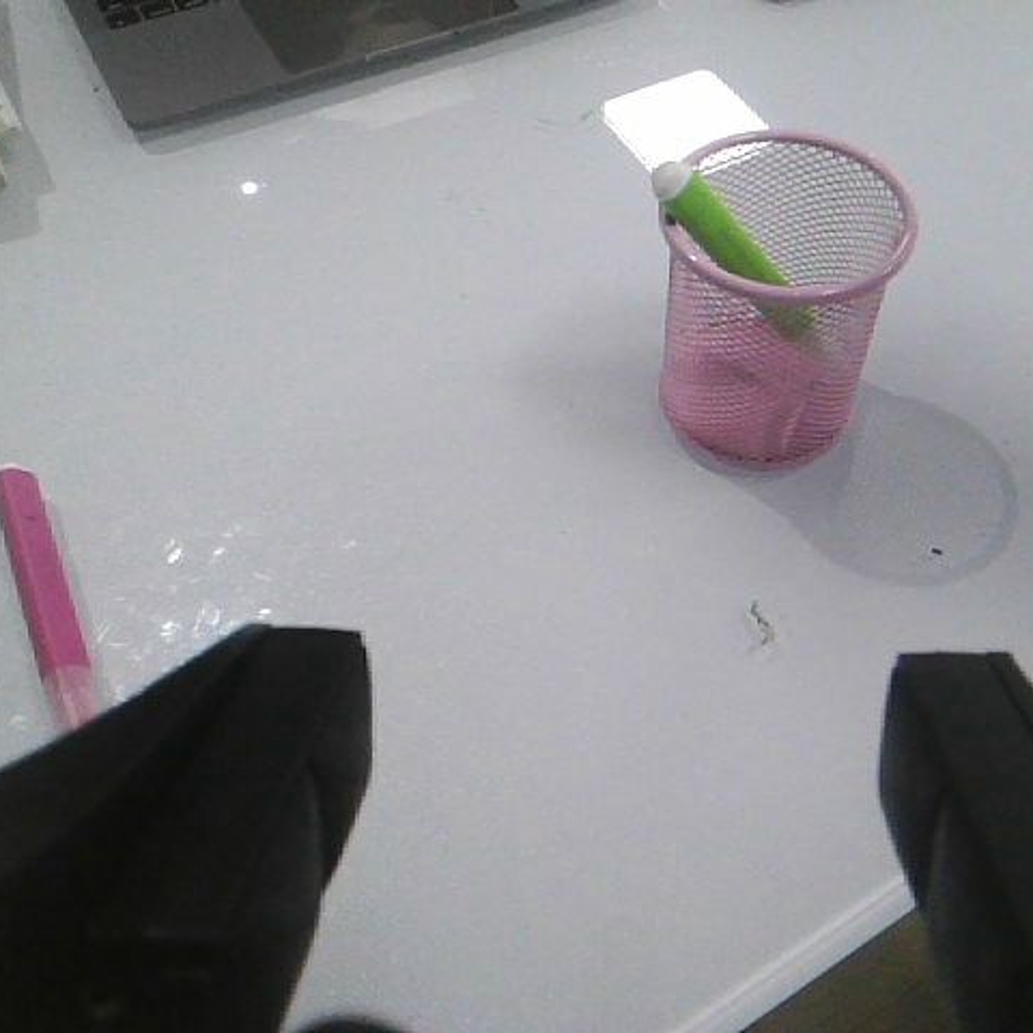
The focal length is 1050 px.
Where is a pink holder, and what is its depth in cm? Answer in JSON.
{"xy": [762, 356], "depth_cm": 36.8}
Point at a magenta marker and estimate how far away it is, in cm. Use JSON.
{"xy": [46, 597], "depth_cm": 36.6}
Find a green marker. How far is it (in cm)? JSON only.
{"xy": [687, 194], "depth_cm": 34.5}
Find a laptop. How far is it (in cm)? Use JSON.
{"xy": [175, 59], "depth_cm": 56.2}
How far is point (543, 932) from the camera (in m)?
0.317
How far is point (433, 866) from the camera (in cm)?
32.8
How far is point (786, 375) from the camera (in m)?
0.375
